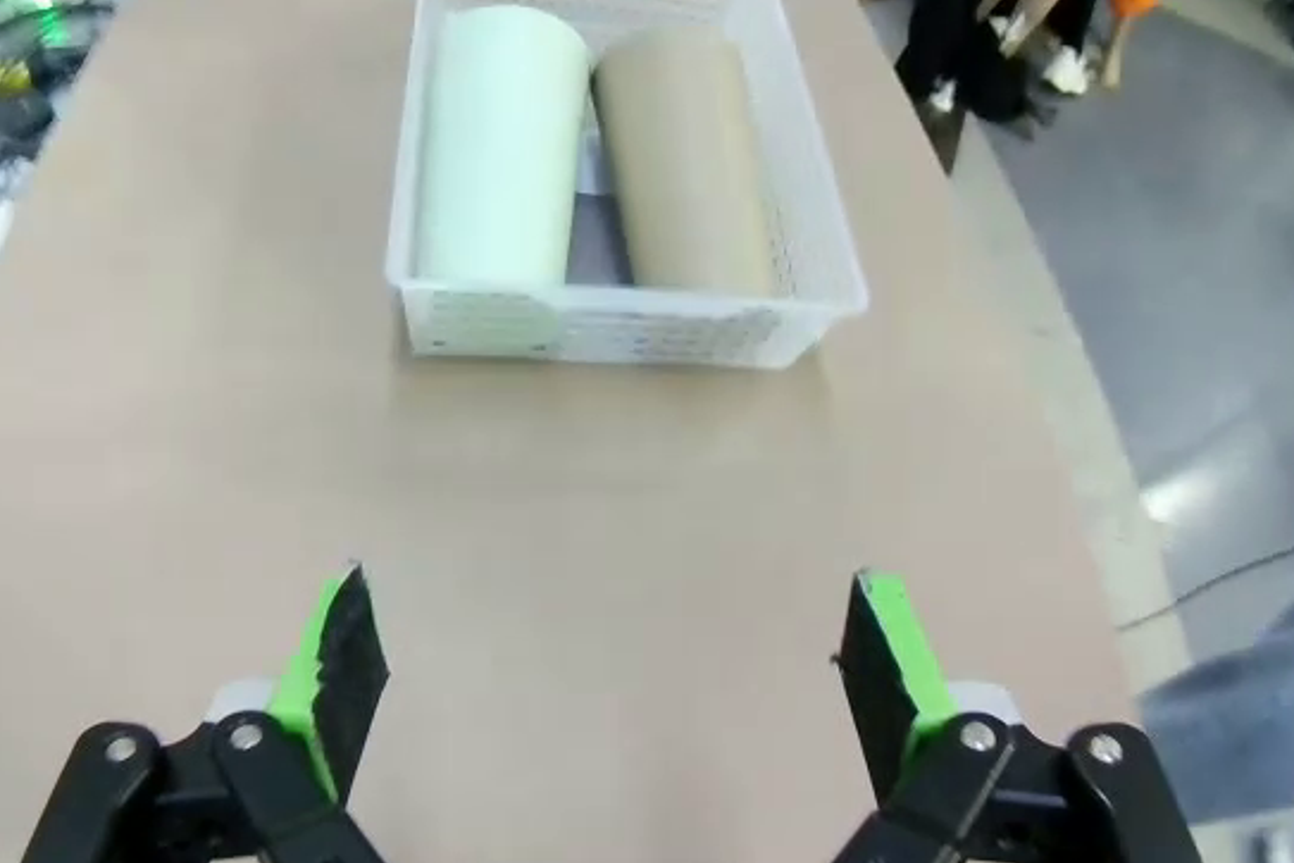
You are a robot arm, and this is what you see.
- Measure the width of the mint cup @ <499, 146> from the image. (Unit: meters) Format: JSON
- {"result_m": 0.073}
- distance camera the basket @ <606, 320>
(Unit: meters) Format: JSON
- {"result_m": 0.383}
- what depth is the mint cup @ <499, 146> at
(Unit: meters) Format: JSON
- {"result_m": 0.387}
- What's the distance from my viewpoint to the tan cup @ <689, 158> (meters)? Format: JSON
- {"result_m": 0.407}
